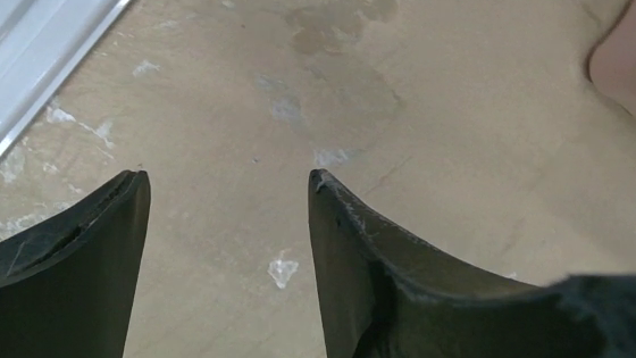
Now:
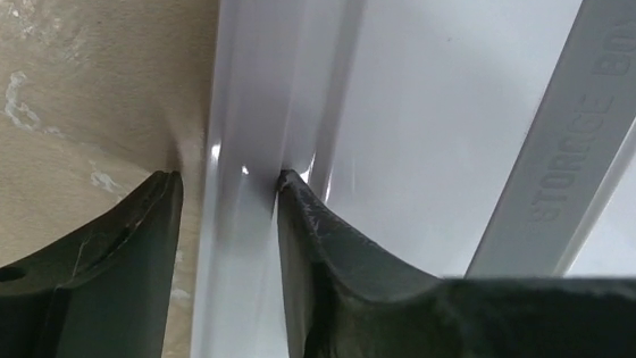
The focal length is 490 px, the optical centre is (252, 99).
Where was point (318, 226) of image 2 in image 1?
on the gripper
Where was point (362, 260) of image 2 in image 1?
on the gripper
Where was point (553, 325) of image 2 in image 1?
on the gripper
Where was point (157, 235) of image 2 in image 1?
on the gripper
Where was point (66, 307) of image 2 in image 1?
on the gripper
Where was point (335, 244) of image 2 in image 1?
on the gripper
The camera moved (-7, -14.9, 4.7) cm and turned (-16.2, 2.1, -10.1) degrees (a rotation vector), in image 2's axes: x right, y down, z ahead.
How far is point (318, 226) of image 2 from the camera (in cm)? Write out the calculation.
Same point in image 1: it moves with the camera, so can't triangulate
Depth ~ 9.6 cm
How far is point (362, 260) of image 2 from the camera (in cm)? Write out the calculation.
Same point in image 1: it moves with the camera, so can't triangulate
Depth ~ 8.0 cm
